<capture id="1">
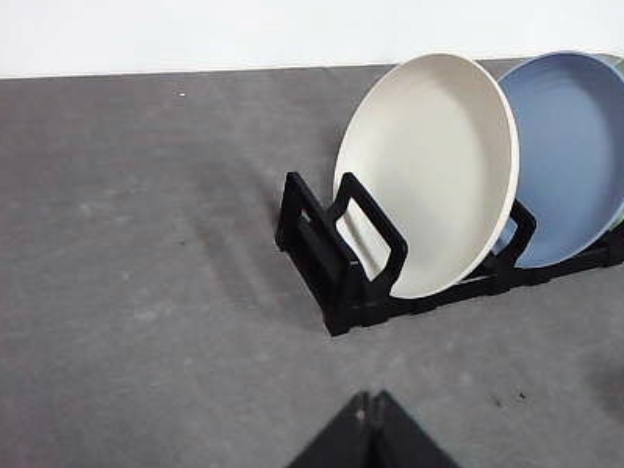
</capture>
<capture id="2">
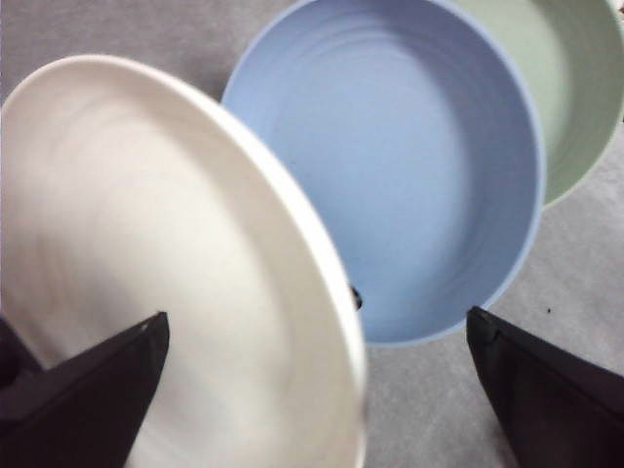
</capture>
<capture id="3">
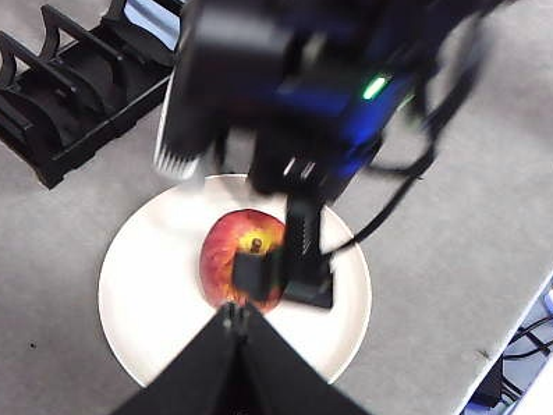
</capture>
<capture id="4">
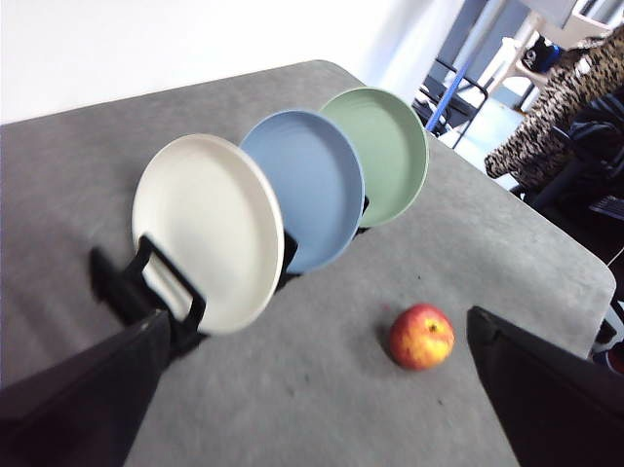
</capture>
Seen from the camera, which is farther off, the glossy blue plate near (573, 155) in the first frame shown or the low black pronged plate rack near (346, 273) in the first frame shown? The glossy blue plate.
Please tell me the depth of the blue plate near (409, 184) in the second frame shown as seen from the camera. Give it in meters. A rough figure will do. 0.26 meters.
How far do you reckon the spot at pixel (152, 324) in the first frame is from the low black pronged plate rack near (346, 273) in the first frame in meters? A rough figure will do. 0.15 meters.
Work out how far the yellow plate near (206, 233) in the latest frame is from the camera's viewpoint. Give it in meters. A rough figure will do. 0.49 meters.
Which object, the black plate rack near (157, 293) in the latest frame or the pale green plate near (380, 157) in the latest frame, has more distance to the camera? The pale green plate.
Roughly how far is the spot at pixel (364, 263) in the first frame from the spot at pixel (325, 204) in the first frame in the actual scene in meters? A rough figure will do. 0.11 meters.
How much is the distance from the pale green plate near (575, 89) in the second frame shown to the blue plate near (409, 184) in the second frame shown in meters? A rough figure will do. 0.16 meters.
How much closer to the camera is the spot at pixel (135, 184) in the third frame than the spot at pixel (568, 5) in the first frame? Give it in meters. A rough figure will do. 0.50 meters.
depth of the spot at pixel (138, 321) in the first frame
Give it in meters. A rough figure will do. 0.55 meters.
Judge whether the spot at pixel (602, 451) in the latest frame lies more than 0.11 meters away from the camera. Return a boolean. False
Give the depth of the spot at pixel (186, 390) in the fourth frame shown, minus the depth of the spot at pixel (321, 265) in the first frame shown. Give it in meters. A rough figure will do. -0.12 meters.
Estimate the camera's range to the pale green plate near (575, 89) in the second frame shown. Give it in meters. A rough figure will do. 0.32 meters.
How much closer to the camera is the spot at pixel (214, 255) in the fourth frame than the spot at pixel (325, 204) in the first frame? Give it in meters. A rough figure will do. 0.22 meters.
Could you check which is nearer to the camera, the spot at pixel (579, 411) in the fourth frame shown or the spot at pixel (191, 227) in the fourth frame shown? The spot at pixel (579, 411) in the fourth frame shown.
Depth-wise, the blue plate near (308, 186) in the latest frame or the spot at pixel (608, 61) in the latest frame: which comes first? The blue plate near (308, 186) in the latest frame.
